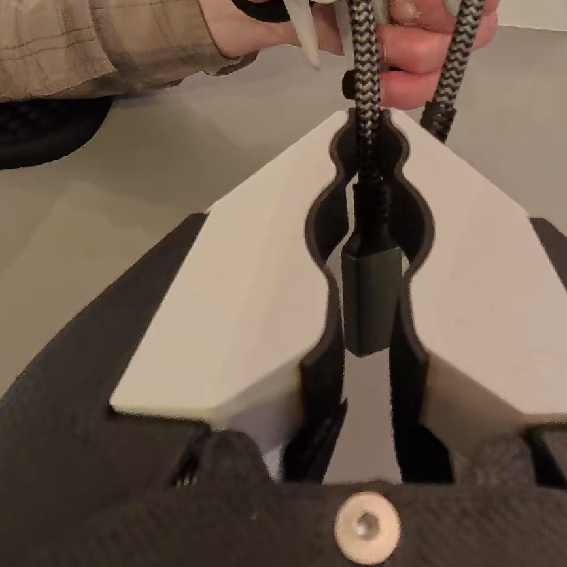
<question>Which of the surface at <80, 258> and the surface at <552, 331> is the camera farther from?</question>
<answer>The surface at <80, 258> is farther.</answer>
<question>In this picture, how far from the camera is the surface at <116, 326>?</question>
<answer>Somewhere near 8.1 cm.</answer>
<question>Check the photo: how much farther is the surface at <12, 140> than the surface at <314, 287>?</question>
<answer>Depth difference is 30.7 cm.</answer>
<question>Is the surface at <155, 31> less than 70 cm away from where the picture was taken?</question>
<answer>Yes.</answer>
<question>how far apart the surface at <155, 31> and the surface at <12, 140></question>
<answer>That's roughly 13.9 cm.</answer>
